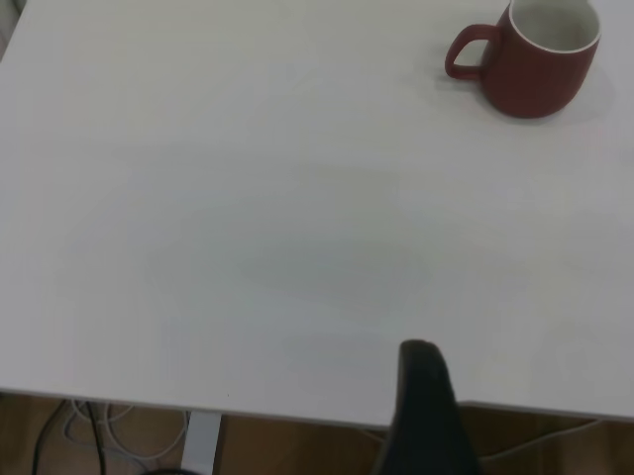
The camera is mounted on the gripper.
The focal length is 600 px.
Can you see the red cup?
Yes
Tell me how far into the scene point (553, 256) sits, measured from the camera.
Seen from the camera, point (553, 256) lies at a depth of 499 millimetres.
